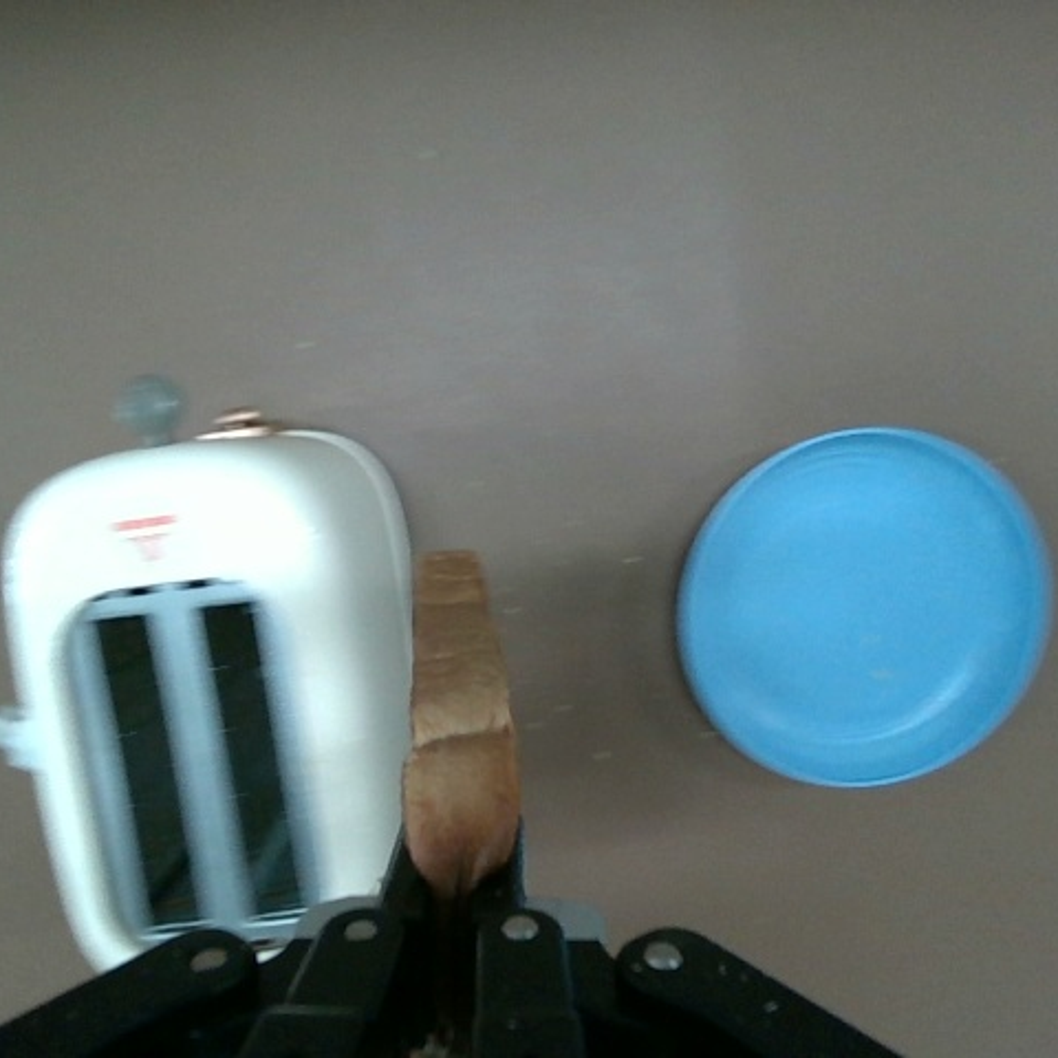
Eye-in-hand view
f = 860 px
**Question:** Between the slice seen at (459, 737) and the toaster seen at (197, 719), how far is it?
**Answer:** About 219 mm apart.

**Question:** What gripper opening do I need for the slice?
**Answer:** roughly 18 mm

